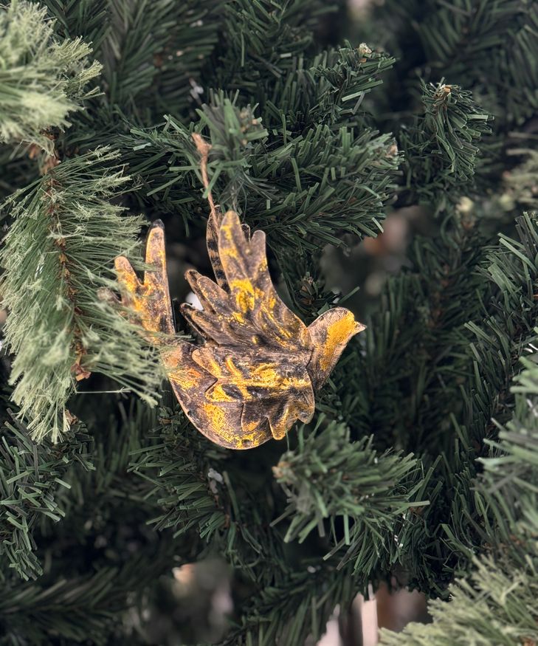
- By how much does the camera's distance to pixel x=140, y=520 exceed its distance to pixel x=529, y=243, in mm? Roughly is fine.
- 127 millimetres
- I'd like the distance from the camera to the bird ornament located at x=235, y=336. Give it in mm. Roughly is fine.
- 412 millimetres
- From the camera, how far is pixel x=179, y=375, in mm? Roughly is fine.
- 414 millimetres
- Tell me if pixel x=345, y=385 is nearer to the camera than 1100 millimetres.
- yes
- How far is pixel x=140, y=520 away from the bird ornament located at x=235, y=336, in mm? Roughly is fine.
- 176 millimetres
